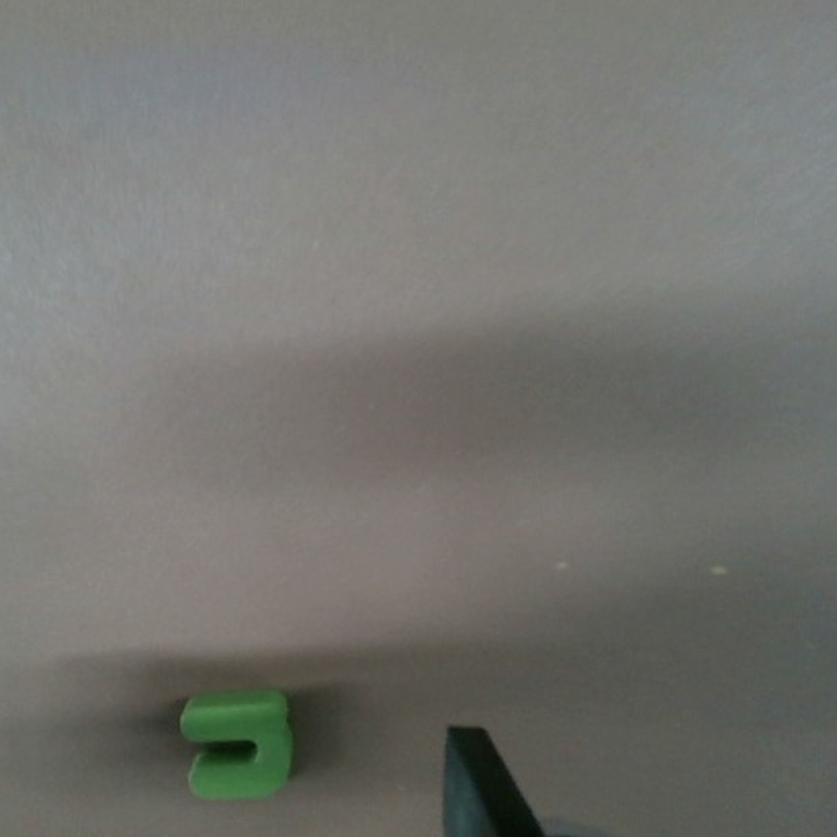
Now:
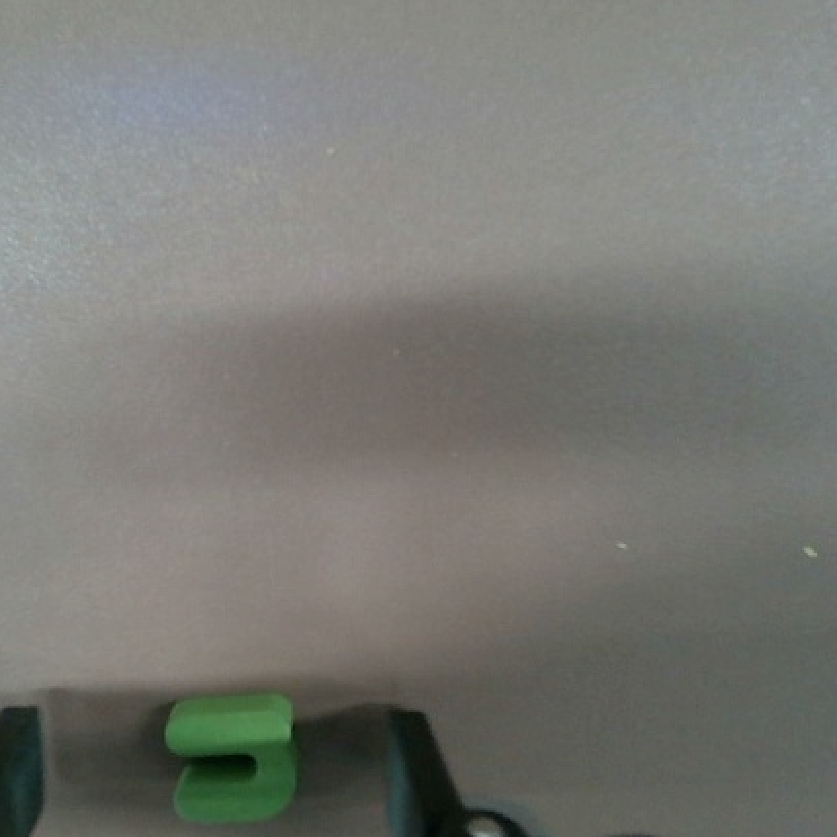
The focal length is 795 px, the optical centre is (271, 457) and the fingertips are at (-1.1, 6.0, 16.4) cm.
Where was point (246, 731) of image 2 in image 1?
[250, 721]
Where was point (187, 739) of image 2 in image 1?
[199, 728]
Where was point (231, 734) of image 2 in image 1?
[237, 724]
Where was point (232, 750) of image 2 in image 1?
[237, 737]
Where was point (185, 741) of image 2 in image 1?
[197, 730]
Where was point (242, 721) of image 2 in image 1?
[247, 713]
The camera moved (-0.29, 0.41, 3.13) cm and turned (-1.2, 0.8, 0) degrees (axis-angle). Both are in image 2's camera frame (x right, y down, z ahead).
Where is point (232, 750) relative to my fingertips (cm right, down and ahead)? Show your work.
Same point in image 1: (237, 737)
Lens distortion: small
Corrected for the turn = (237, 737) rotated by (1.2, -0.8, 0) degrees = (226, 719)
Disparity in y = 719 - 750 = -31 px
Pixels from centre = 719 - 457 = 262 px
Depth = (focal length · move down - pixels from centre · move ahead) / disparity = (795 · 0.41 - 262 · 3.13) / (-31) = (325.95 - 820.06) / (-31) = -494.11 / (-31) = 15.9 cm
Right of the camera = (x - centre x) · depth / focal length = (232 - 271) · 15.9 / 795 = -0.8 cm
Down from the camera = (y - centre y) · depth / focal length = (750 - 457) · 15.9 / 795 = 5.9 cm
Offset = (right, down, depth) - fingertips = (-0.8, 5.9, 15.9) - (-1.1, 6.0, 16.4) = (0.3, -0.1, -0.5) cm
Between the fingers? yes
